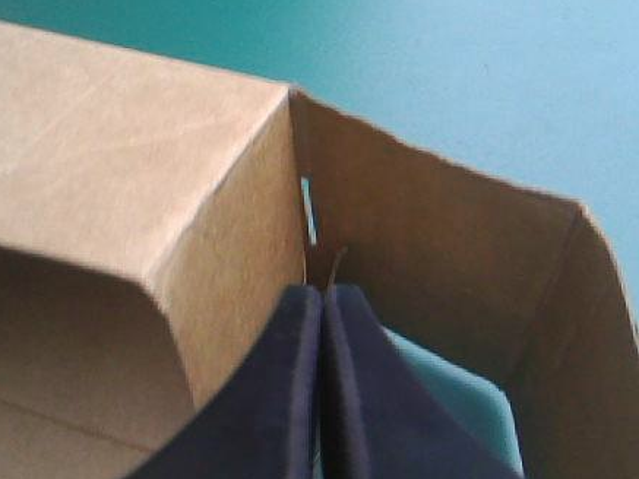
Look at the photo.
How far apart are the fingertips and the box @ [44, 338]? Report lengths in centimeters.

Around 32.4 centimetres

